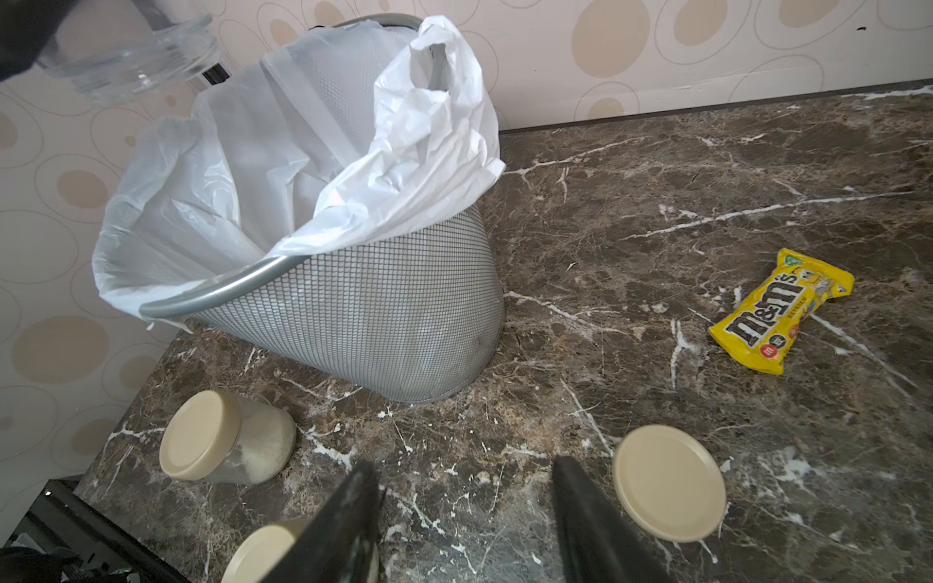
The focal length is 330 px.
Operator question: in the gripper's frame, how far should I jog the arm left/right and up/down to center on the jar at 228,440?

247 millimeters left; 193 millimeters down

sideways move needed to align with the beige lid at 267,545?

159 millimeters left

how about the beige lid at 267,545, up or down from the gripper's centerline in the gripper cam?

Down

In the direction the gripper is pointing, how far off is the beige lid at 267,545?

83 millimeters

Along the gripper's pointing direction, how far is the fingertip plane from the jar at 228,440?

172 millimeters

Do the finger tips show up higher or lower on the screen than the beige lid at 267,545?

Higher

